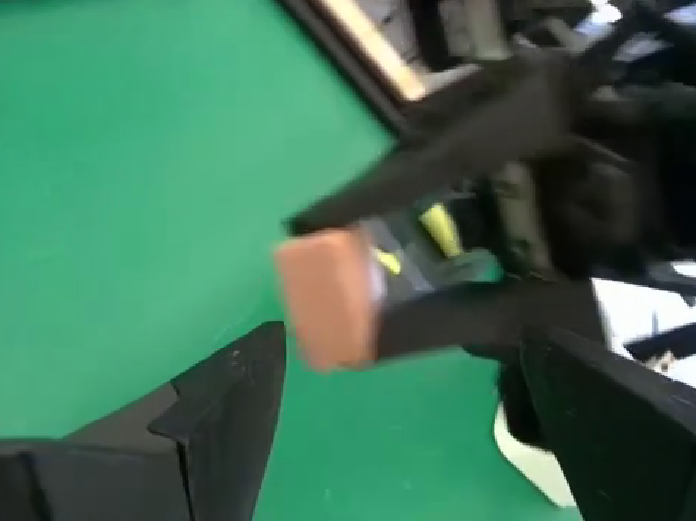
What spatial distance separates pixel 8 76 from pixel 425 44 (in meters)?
0.316

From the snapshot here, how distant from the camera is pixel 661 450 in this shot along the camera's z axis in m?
0.062

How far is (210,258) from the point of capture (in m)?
0.370

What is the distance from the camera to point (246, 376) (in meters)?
0.079

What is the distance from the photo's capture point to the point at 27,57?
35.2 centimetres

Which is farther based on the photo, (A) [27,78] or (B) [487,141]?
(A) [27,78]

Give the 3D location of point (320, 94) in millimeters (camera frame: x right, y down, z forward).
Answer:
(-32, -195, 558)

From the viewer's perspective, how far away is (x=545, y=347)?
0.092 meters

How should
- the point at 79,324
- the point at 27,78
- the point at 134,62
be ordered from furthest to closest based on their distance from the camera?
the point at 134,62 > the point at 27,78 > the point at 79,324

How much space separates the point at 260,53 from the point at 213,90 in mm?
100

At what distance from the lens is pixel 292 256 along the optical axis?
0.112m

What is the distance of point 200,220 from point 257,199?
2.49 inches

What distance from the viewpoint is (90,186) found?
0.337 metres

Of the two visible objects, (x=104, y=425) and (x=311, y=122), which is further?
(x=311, y=122)

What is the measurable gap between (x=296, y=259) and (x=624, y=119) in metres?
0.110

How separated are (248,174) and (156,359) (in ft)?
0.629

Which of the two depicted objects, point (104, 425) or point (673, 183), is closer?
point (104, 425)

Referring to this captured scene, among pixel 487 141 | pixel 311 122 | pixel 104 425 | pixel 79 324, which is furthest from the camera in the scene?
pixel 311 122

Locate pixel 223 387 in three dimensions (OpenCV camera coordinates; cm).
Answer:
(-1.9, 1.9, 7.2)

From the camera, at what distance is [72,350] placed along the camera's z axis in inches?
11.16

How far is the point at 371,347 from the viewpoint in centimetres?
11.5

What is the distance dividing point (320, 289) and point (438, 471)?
35.6cm

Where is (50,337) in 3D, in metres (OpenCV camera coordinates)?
(-0.175, 0.045, 0.280)
